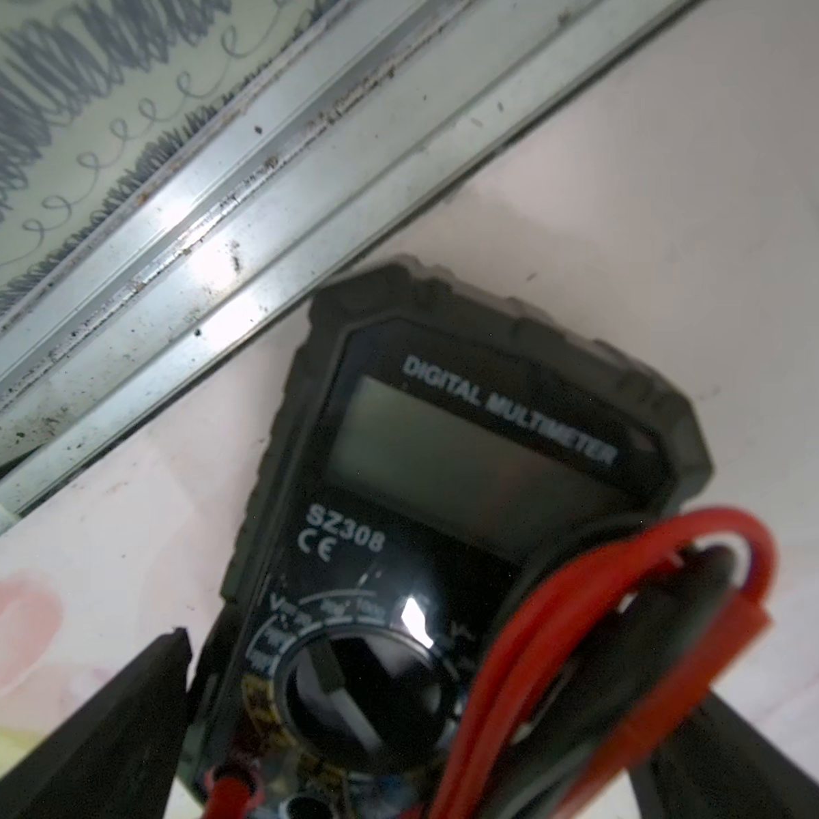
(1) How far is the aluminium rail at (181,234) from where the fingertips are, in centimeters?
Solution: 11.8
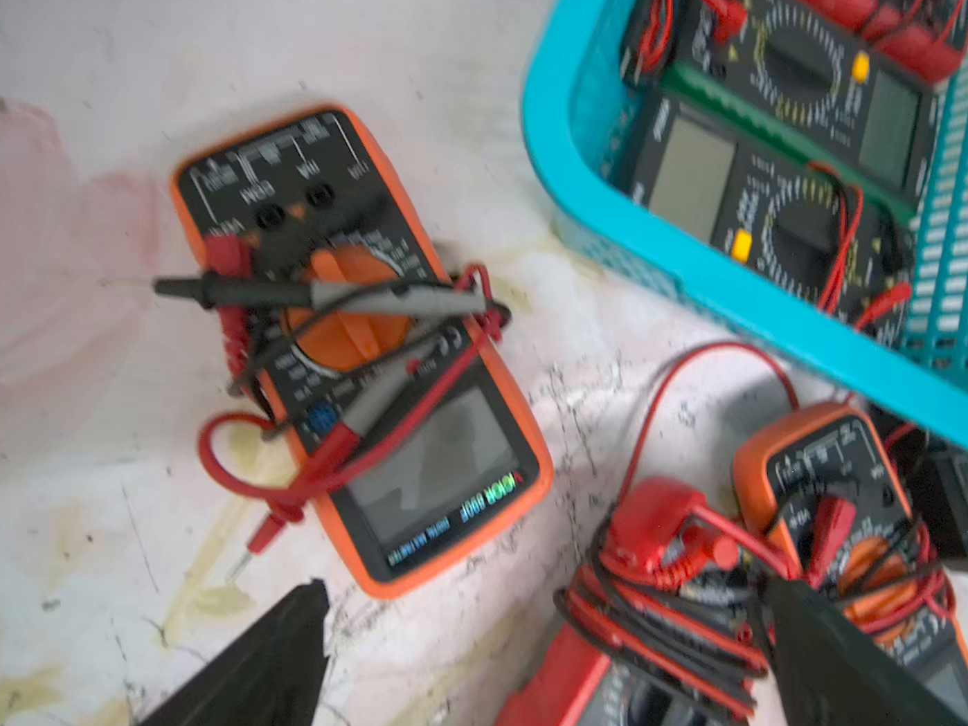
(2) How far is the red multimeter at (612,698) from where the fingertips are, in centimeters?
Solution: 10.2
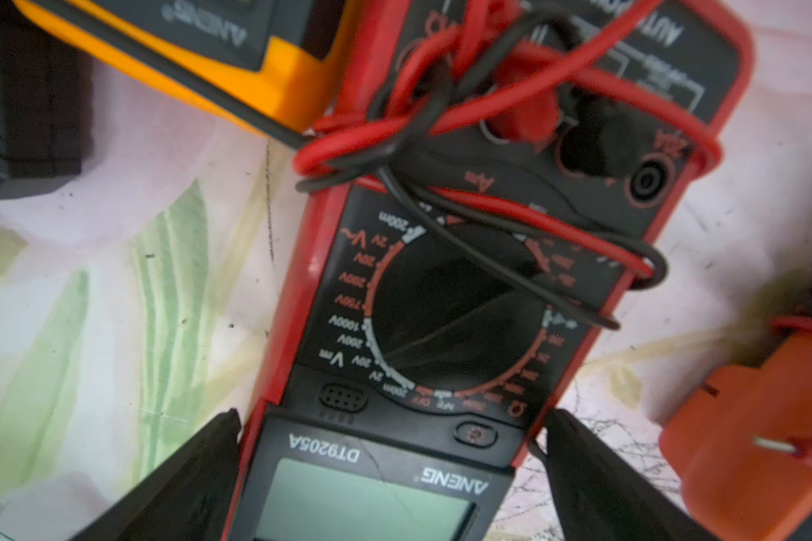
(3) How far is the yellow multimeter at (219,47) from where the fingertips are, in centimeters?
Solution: 10.0
